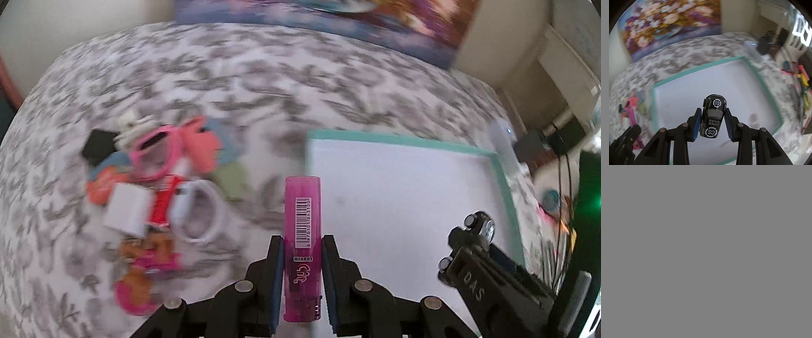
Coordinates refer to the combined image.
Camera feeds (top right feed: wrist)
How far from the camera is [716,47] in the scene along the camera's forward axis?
0.925 feet

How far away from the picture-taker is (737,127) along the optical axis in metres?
0.074

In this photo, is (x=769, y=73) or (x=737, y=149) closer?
(x=737, y=149)

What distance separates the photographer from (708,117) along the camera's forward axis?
0.098 m

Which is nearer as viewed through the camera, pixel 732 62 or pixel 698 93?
pixel 698 93

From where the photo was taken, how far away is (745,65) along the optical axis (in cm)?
22.6

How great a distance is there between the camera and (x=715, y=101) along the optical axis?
10.8cm

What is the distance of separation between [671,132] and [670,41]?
422 mm

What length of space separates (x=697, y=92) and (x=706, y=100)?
0.090m

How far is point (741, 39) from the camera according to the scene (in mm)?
324

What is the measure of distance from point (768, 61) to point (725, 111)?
0.305 meters

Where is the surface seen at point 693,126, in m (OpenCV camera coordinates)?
(-0.020, 0.040, 0.077)

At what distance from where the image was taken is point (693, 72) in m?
0.206

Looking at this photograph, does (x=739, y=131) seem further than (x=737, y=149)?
No

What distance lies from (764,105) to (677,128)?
20.8 cm

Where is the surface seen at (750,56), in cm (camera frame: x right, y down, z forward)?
(15.2, -12.7, 25.9)

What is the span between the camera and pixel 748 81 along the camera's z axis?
207 millimetres
